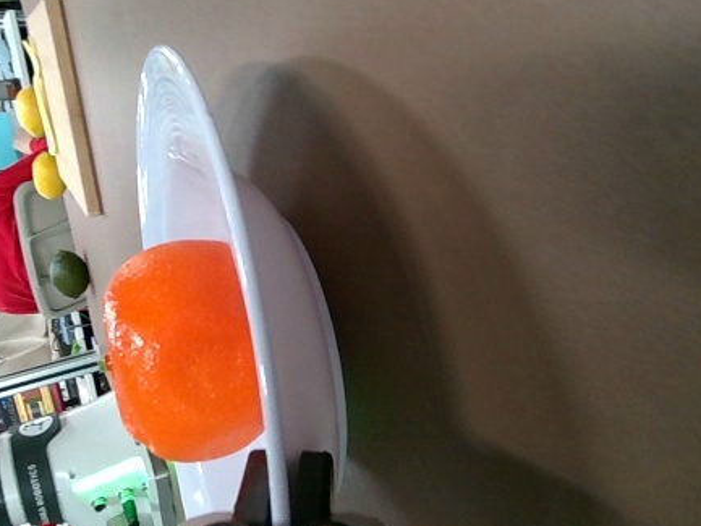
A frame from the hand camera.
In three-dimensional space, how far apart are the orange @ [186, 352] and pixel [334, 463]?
About 55 millimeters apart.
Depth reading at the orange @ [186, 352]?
Roughly 176 millimeters.
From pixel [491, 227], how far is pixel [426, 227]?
Around 23 millimeters, point to point.
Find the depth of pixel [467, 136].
Estimated at 131 millimeters.
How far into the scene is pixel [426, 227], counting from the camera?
Approximately 151 millimeters.
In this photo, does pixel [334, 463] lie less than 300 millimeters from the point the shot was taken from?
Yes.
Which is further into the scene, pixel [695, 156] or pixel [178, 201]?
Pixel [178, 201], by depth.
